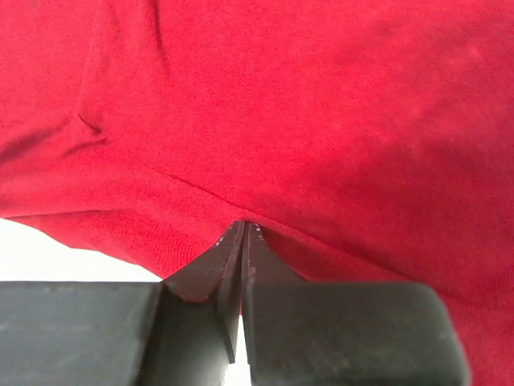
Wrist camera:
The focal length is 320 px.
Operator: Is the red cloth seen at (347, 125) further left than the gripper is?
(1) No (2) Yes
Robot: 1
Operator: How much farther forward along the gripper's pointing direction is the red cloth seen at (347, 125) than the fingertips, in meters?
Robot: 0.013 m
